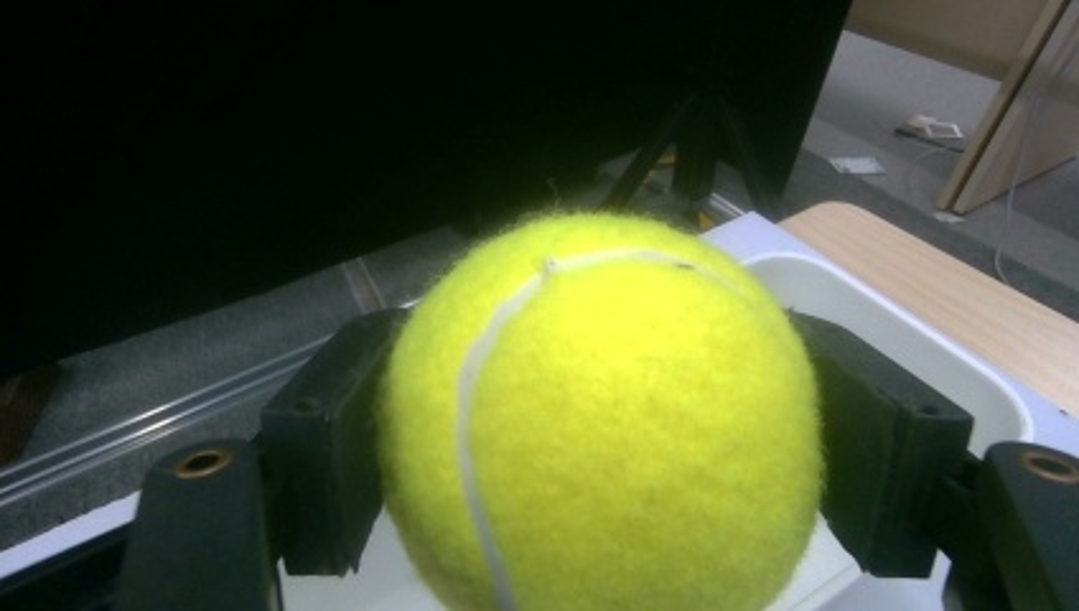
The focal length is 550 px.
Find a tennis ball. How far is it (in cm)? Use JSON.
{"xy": [601, 436], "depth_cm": 6.1}
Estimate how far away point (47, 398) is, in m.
1.116
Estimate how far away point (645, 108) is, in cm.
130.3
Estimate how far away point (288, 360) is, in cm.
116.4
